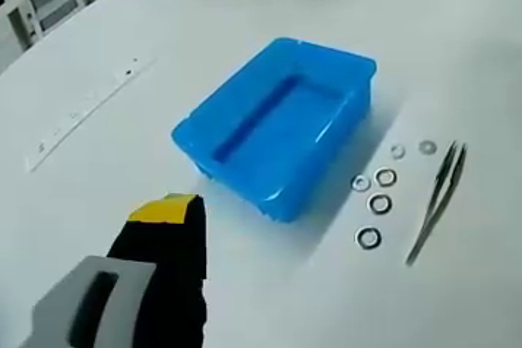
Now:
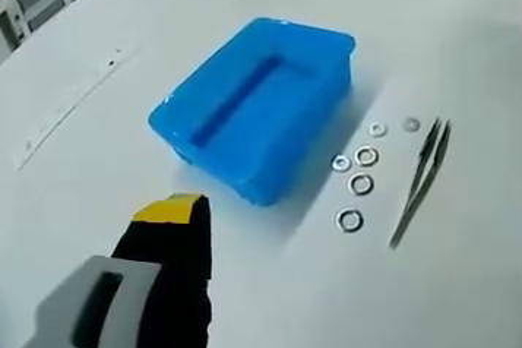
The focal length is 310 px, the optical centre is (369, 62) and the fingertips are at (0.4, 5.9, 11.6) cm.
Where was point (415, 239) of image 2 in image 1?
[430, 255]
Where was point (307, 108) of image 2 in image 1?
[327, 129]
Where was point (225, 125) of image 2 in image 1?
[245, 141]
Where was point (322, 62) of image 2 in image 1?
[343, 84]
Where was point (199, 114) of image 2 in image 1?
[221, 131]
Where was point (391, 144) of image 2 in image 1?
[408, 165]
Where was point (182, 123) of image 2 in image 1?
[204, 139]
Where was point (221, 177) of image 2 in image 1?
[241, 193]
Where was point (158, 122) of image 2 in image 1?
[181, 137]
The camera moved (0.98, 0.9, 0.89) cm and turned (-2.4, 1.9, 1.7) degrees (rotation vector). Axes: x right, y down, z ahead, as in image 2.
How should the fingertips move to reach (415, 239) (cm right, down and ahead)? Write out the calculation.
Match in image 1: (430, 255)
Lens distortion: too large to triangulate
Estimated depth ≈ 18.6 cm
Right of the camera ≈ 3.1 cm
Down from the camera ≈ 12.2 cm
Offset = (right, down, depth) − fingertips = (3.1, 12.2, 18.6) − (0.4, 5.9, 11.6) = (2.7, 6.3, 7.0) cm
If I closed now, would that point be between the fingertips? no
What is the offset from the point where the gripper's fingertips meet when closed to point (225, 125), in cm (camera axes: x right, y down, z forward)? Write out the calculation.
Match in image 1: (245, 141)
Lens distortion: too large to triangulate
Estimated depth ≈ 26.6 cm
Right of the camera ≈ -13.6 cm
Down from the camera ≈ 6.0 cm
Offset = (right, down, depth) − fingertips = (-13.6, 6.0, 26.6) − (0.4, 5.9, 11.6) = (-14.0, 0.1, 15.0) cm
If I closed now, would that point be between the fingertips? no
